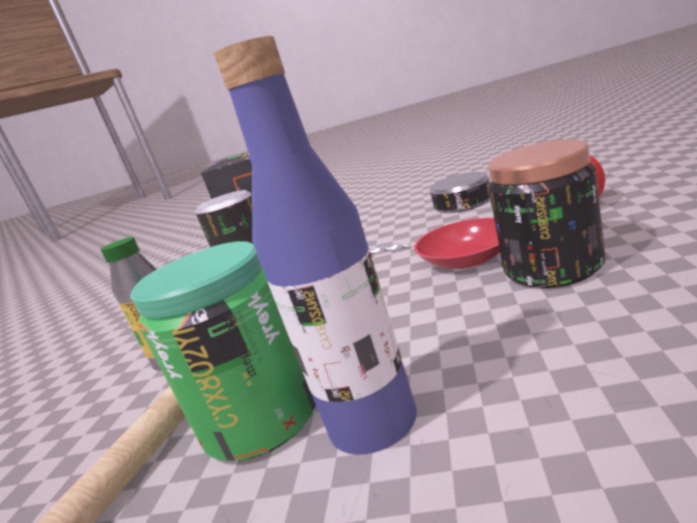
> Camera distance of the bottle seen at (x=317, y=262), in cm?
23.7
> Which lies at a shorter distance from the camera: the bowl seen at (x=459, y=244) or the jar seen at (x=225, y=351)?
jar
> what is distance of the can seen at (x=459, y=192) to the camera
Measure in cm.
63.2
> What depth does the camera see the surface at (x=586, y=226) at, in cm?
36.4
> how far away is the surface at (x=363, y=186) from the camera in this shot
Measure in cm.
99.2
